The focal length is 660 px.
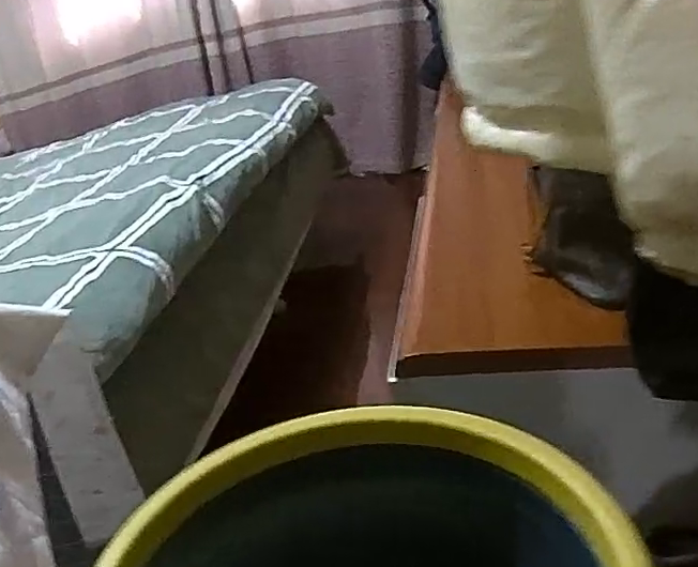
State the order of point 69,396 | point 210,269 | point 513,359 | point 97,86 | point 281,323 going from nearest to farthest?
point 69,396 → point 513,359 → point 210,269 → point 281,323 → point 97,86

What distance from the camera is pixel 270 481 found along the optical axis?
31.7cm

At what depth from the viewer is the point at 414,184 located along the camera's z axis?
2.882 metres

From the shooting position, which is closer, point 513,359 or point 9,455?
point 9,455

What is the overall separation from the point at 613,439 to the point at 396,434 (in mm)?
365

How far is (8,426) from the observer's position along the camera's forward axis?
357 millimetres

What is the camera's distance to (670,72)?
0.657ft

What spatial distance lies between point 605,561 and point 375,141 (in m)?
2.734

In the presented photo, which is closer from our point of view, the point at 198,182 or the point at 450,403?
the point at 450,403

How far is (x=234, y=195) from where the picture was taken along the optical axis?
4.392 ft

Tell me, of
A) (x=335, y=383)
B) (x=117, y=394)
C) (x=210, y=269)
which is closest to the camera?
(x=117, y=394)

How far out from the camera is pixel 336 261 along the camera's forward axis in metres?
2.364

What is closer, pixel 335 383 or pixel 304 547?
pixel 304 547

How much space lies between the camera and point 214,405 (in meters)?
1.177

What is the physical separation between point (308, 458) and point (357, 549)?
0.195 ft

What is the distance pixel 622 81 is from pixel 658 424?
453 mm

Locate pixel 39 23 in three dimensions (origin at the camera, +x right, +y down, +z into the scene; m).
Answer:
(-1.552, -1.389, 2.891)

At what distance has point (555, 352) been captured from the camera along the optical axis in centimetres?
56.8

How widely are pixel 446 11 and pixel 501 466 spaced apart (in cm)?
24.3

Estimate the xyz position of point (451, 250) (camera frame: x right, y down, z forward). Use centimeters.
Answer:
(12.2, -4.1, 78.9)

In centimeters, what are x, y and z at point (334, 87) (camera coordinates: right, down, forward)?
(-7.3, -86.9, 281.0)

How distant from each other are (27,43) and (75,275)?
104.30 inches

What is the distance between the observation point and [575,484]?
0.256m
